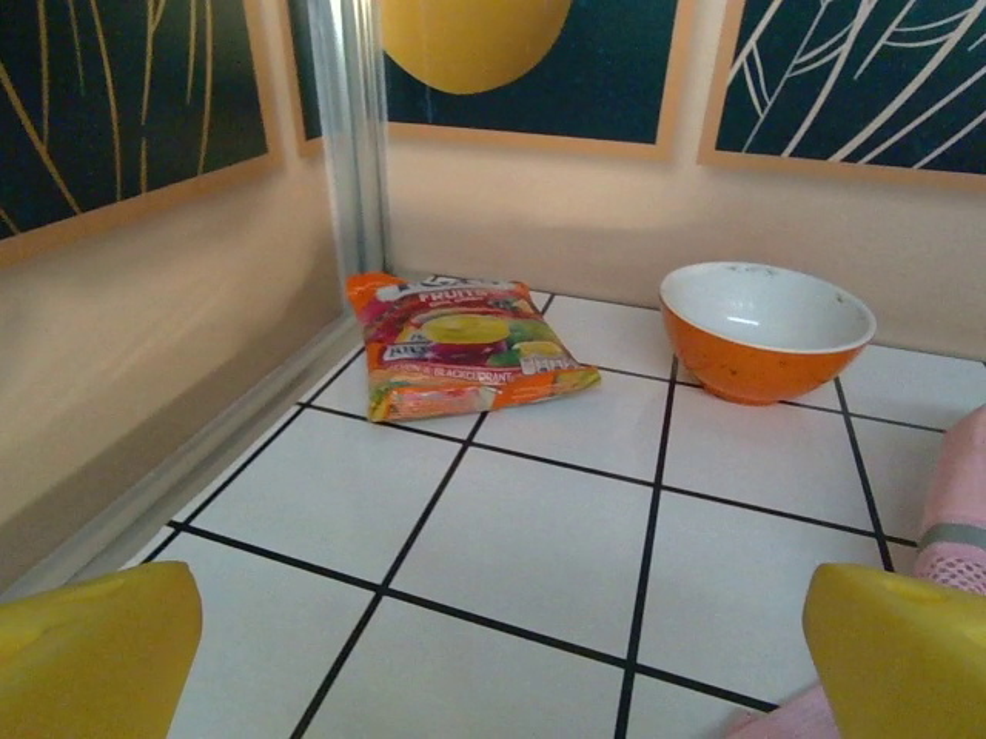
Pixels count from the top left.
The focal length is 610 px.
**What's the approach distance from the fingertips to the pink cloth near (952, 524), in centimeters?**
12.2

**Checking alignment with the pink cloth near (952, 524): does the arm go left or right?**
right

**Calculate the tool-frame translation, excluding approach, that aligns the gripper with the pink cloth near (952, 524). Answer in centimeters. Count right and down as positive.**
18.4, 9.0

